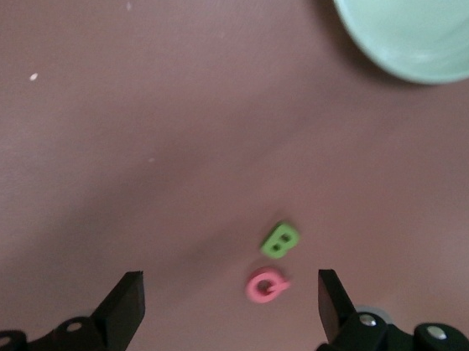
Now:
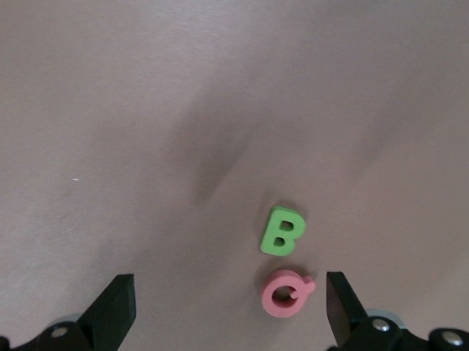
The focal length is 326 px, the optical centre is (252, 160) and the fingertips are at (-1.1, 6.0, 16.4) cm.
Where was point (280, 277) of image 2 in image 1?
[265, 273]
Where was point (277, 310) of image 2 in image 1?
[255, 297]
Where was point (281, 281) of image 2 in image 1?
[265, 276]
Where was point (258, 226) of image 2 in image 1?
[262, 234]
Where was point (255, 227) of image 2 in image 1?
[259, 235]
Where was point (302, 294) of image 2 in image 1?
[279, 288]
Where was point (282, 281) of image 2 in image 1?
[265, 276]
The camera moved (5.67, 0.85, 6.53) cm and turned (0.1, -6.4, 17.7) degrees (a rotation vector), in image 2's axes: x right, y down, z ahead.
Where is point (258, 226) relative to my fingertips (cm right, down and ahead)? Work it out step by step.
Match in image 1: (262, 234)
Lens distortion: small
With the camera's turn undone = (262, 234) rotated by (-0.1, 6.4, -17.7) degrees = (321, 223)
Shift in x = 321 − 258 = 63 px
Pixels from centre = 321 − 252 = 69 px
Depth = (focal length × move right − pixels from centre × move ahead) / shift = (326 × 5.67 − 69 × 6.53) / 63 = (1848.42 − 450.57) / 63 = 1397.85 / 63 = 22.2 cm
Right of the camera = (x − centre x) × depth / focal length = (258 − 252) × 22.2 / 326 = 0.4 cm
Down from the camera = (y − centre y) × depth / focal length = (226 − 160) × 22.2 / 326 = 4.5 cm
From the fingertips = (right, down, depth) − fingertips = (0.4, 4.5, 22.2) − (-1.1, 6.0, 16.4) = (1.5, -1.5, 5.8) cm
Would the fingertips close on that exact spot? no
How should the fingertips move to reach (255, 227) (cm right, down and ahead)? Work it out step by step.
Match in image 1: (259, 235)
Lens distortion: small
With the camera's turn undone = (259, 235) rotated by (-0.1, 6.4, -17.7) degrees = (318, 225)
Shift in x = 318 − 255 = 63 px
Pixels from centre = 318 − 252 = 66 px
Depth = (focal length × move right − pixels from centre × move ahead) / shift = (326 × 5.67 − 66 × 6.53) / 63 = (1848.42 − 430.98) / 63 = 1417.44 / 63 = 22.5 cm
Right of the camera = (x − centre x) × depth / focal length = (255 − 252) × 22.5 / 326 = 0.2 cm
Down from the camera = (y − centre y) × depth / focal length = (227 − 160) × 22.5 / 326 = 4.6 cm
From the fingertips = (right, down, depth) − fingertips = (0.2, 4.6, 22.5) − (-1.1, 6.0, 16.4) = (1.3, -1.4, 6.1) cm
Would the fingertips close on that exact spot? no
